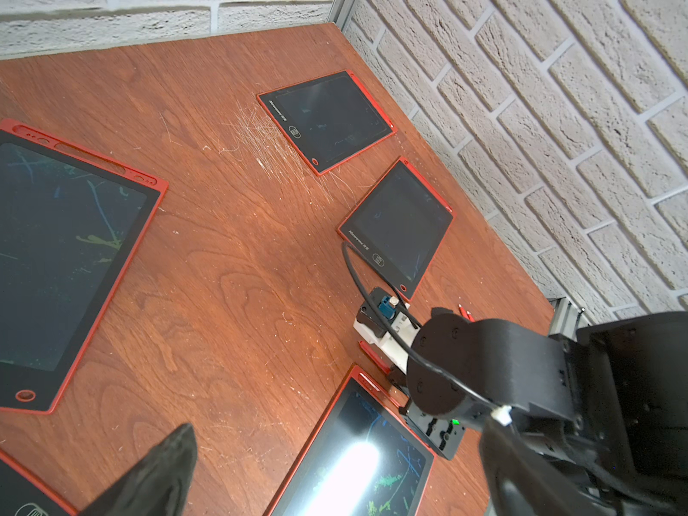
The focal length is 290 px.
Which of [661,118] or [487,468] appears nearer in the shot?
[487,468]

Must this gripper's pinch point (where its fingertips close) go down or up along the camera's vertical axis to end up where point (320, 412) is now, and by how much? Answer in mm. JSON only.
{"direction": "down", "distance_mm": 101}

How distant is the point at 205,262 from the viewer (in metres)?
0.308

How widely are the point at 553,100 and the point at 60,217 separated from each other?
649 millimetres

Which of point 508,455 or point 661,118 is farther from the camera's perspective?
point 661,118

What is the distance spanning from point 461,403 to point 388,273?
26.6 cm

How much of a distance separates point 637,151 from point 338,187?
1.438 ft

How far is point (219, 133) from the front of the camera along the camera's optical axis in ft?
1.236

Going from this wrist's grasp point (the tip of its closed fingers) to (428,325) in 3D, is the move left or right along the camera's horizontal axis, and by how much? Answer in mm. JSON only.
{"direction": "right", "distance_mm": 57}

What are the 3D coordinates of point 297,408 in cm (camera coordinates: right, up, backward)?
(-4.8, -14.6, -29.5)

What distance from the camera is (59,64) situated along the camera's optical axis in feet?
1.052

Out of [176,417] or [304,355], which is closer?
[176,417]

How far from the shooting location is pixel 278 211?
37.2 centimetres

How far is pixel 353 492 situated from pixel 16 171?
43.1 cm

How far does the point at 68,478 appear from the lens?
0.684 feet

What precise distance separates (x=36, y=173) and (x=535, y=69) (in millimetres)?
643

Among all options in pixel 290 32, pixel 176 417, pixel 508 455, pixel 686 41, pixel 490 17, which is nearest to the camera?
pixel 508 455

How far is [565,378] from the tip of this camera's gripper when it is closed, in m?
0.130

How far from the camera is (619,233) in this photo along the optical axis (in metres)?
0.484

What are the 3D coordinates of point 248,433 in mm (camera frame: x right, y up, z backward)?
(-90, -155, -269)

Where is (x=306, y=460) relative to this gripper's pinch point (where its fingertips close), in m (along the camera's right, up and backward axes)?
(-0.037, -0.135, -0.188)

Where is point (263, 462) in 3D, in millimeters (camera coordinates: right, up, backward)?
(-75, -179, -265)

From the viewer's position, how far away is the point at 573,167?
0.482m

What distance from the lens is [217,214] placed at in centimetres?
33.4

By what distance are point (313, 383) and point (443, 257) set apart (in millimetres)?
289

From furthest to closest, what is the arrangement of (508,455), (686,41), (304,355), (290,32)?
1. (290,32)
2. (686,41)
3. (304,355)
4. (508,455)

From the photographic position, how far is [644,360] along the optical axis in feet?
0.482
